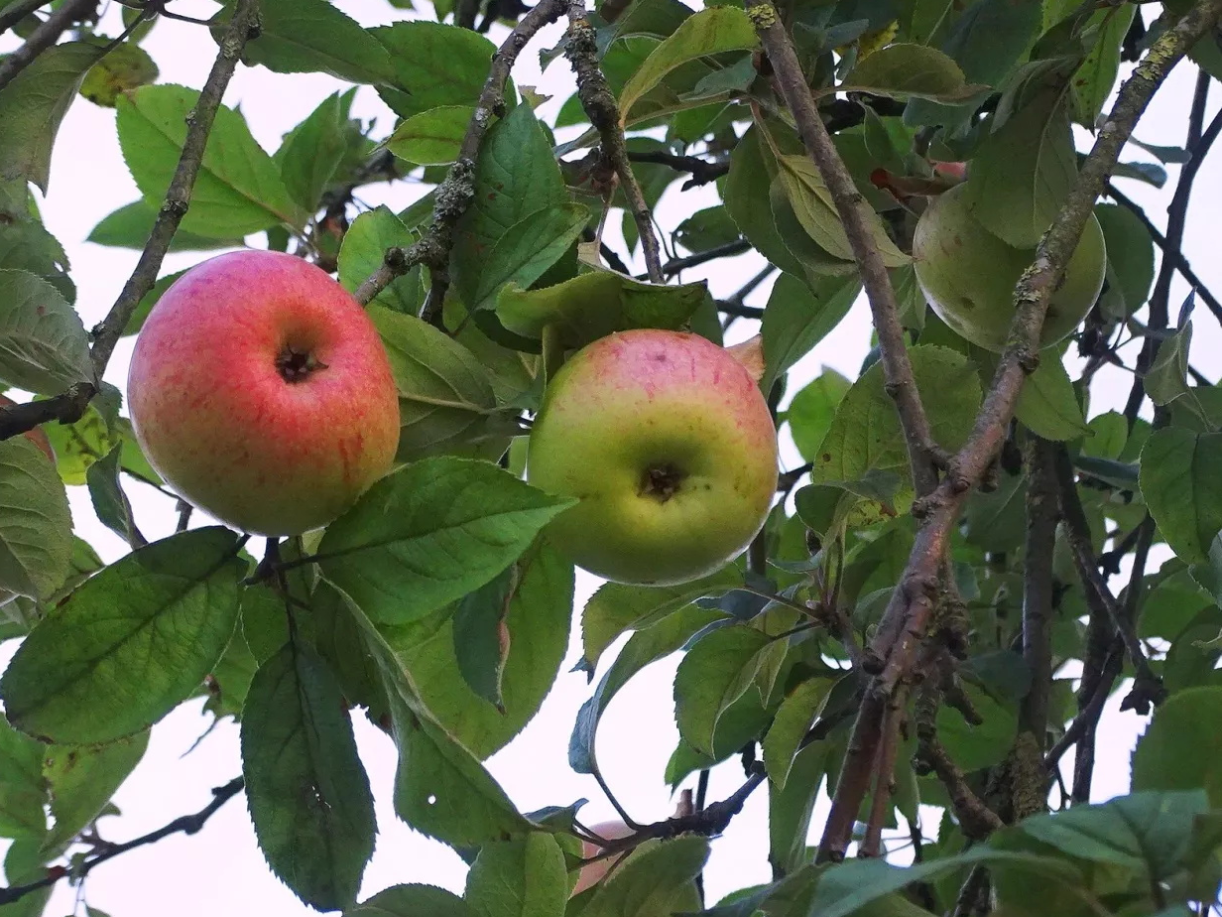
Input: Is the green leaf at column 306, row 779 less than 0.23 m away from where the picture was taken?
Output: No
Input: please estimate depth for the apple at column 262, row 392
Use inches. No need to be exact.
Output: Approx. 21 in
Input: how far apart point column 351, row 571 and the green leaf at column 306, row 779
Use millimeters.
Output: Approx. 55 mm
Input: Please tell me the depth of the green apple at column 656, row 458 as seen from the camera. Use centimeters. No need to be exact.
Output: Approx. 55 cm
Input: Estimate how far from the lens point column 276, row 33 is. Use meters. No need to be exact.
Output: Approx. 0.66 m
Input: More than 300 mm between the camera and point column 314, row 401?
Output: Yes
